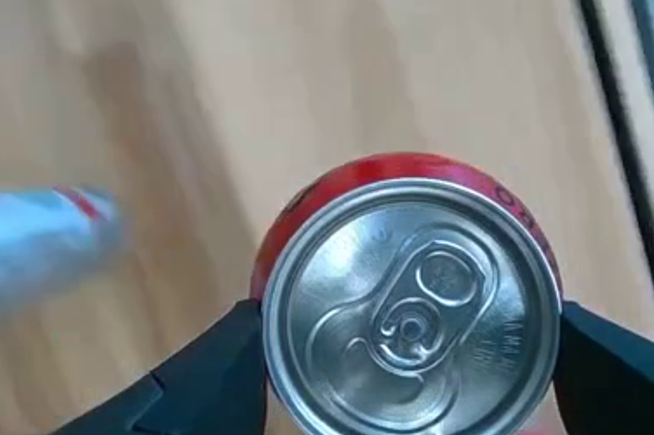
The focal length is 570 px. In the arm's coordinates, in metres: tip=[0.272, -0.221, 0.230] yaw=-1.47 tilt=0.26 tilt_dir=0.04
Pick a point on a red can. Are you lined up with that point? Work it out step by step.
Red can: at (409, 327)
Going straight down, the gripper lands at: (423, 325)
Error right in the image ≈ -0.003 m
Error up in the image ≈ 0.001 m
Image right, in the arm's axes = (cos(yaw), sin(yaw)) = (cos(-1.47), sin(-1.47)) = (0.101, -0.995)
Image up, in the arm's axes = (-sin(yaw), cos(yaw)) = (0.995, 0.101)
Move = error right × image right + error up × image up = -0.003 × (0.101, -0.995) + 0.001 × (0.995, 0.101) = (0.001, 0.003) m
Target = tip + move = (0.272, -0.221) + (0.001, 0.003) = (0.273, -0.218) m
Length of the move = √(0.001² + 0.003²) = 0.003 m
Lined up (within 0.02 m)? 0.003 < 0.02, so yes
